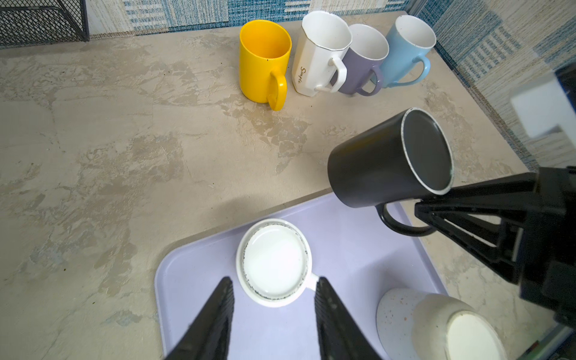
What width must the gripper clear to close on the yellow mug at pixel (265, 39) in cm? 8
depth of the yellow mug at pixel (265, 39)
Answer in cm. 34
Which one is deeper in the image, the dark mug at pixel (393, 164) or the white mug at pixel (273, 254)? white mug
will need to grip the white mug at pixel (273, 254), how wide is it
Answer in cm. 8
